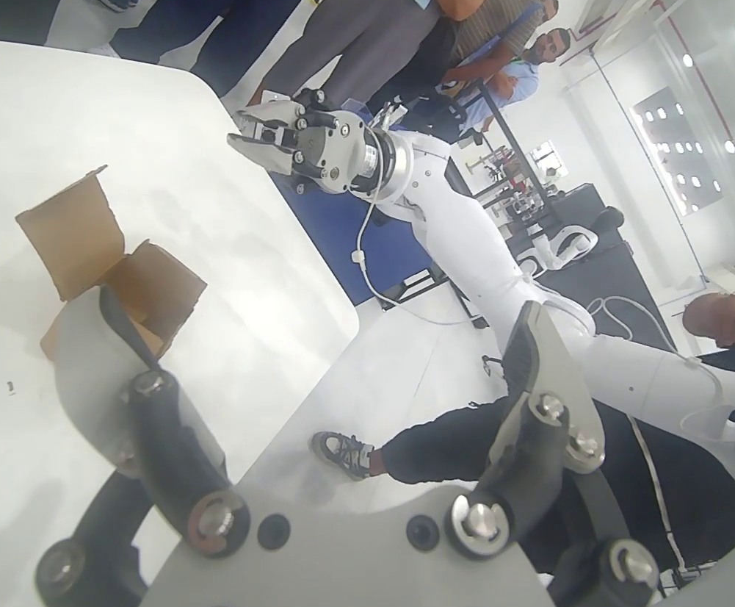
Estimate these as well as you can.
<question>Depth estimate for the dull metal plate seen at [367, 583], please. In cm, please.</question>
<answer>5.4 cm</answer>
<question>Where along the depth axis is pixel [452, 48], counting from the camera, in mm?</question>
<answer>1384 mm</answer>
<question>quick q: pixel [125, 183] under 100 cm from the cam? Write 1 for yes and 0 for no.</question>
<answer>1</answer>
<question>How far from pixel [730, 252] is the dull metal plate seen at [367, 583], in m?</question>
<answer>7.439 m</answer>
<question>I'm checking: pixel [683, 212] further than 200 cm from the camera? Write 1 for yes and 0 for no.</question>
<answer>1</answer>
